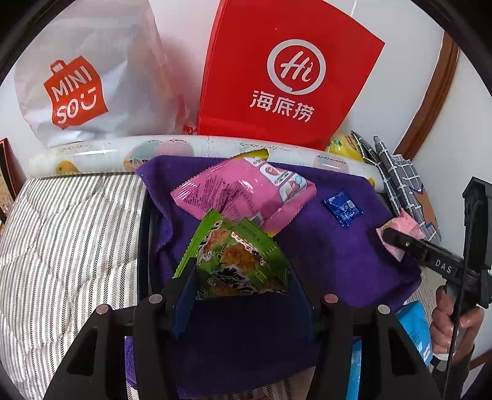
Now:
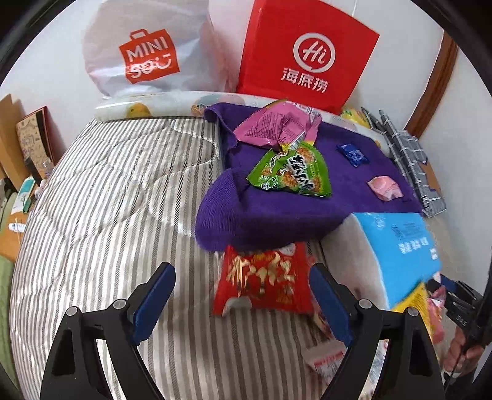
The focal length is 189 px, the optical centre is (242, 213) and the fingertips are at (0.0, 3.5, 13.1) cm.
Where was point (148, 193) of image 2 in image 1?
[74, 309]
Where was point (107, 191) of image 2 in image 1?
[39, 296]
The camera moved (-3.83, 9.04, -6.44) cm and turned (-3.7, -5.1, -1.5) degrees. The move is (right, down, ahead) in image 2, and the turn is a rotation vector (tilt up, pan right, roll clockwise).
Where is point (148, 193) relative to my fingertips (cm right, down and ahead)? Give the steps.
Same point in image 1: (74, 309)
Lens distortion: too large to triangulate
Depth ≈ 17.8 cm
Right of the camera ≈ -9.7 cm
Down from the camera ≈ -2.1 cm
From the fingertips = (right, down, depth) − fingertips = (-9.7, -2.1, 17.8) − (0.0, 3.5, 13.1) = (-9.7, -5.6, 4.7) cm
Between the fingers? no
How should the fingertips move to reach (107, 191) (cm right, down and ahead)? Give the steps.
Same point in image 1: (39, 296)
Lens distortion: too large to triangulate
Depth ≈ 16.6 cm
Right of the camera ≈ -14.6 cm
Down from the camera ≈ -2.4 cm
From the fingertips = (right, down, depth) − fingertips = (-14.6, -2.4, 16.6) − (0.0, 3.5, 13.1) = (-14.6, -5.9, 3.5) cm
Between the fingers? no
